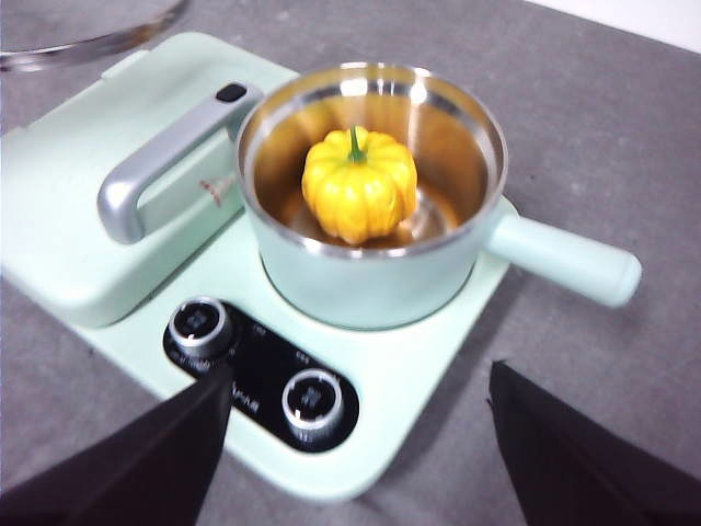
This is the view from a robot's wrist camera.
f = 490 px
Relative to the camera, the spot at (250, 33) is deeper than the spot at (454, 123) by 289 millimeters.
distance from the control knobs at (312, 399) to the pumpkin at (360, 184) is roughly 136 millimeters
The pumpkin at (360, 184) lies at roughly 316 millimeters from the camera.
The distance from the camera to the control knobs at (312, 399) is 268 millimeters.
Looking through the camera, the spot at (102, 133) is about 365 millimeters away.
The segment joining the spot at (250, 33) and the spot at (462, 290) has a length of 448 millimeters.
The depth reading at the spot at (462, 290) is 330 millimeters.
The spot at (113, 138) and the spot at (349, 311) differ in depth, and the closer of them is the spot at (349, 311).
